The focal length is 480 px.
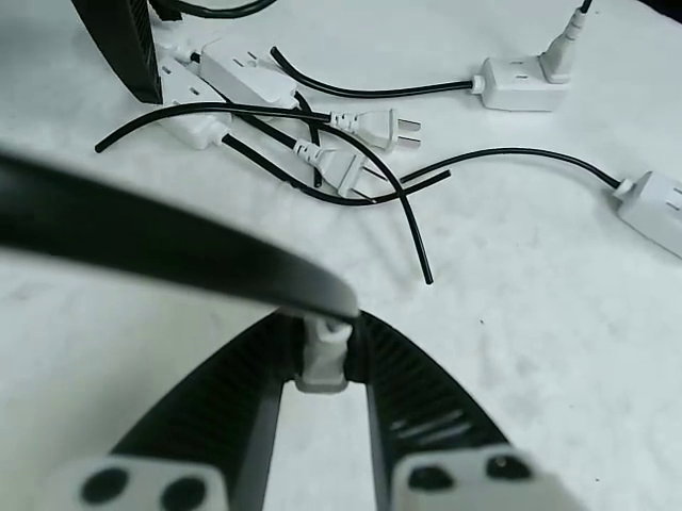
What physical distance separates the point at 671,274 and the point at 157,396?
26.2cm

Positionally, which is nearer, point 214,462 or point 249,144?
point 214,462

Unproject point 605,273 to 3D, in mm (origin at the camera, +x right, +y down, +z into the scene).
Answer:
(141, 12, 252)

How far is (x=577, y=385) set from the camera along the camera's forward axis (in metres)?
0.223

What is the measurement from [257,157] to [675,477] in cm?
24.7

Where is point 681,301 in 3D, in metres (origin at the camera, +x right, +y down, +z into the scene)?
(0.177, 0.026, 0.248)

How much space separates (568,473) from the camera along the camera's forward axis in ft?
0.673

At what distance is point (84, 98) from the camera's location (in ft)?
0.933

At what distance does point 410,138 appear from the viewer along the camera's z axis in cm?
28.4

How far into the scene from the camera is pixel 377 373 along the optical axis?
10.7 centimetres

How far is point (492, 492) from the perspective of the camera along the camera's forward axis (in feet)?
0.235

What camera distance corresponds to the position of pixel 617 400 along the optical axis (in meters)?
0.221

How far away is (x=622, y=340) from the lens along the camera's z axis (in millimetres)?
235

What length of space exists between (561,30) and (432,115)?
0.135 m

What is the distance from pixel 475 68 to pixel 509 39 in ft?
0.137

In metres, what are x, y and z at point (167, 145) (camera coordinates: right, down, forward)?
(-0.094, -0.059, 0.272)

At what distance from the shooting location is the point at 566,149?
290 millimetres

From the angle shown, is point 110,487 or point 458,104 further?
point 458,104

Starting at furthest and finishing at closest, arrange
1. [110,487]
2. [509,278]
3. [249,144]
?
[249,144] → [509,278] → [110,487]

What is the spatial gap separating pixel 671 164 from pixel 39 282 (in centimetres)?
35.3

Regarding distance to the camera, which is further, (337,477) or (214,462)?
(337,477)

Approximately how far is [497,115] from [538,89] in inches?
1.04

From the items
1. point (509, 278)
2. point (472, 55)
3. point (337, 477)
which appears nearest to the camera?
point (337, 477)
